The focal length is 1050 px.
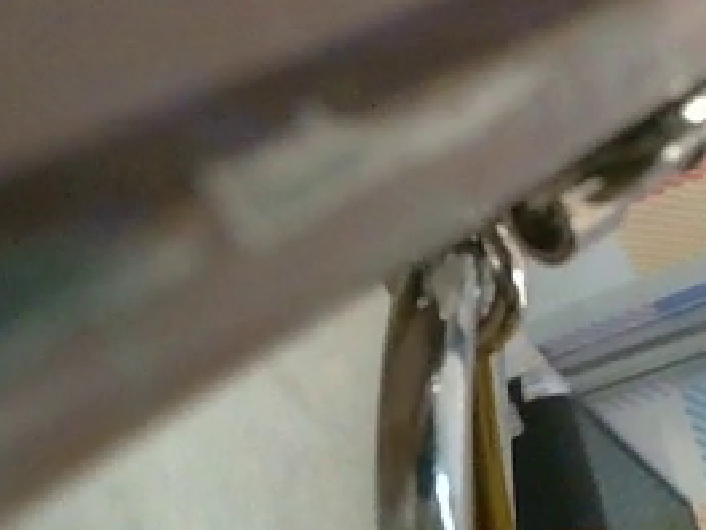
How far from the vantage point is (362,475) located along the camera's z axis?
37.3cm

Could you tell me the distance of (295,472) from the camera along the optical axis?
329 mm

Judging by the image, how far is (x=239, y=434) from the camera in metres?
0.305

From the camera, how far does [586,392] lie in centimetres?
79.0

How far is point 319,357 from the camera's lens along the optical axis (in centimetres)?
37.3

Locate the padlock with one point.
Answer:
(431, 496)

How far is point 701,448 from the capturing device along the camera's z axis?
0.746 m

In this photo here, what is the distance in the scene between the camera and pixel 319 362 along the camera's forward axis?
0.371 metres
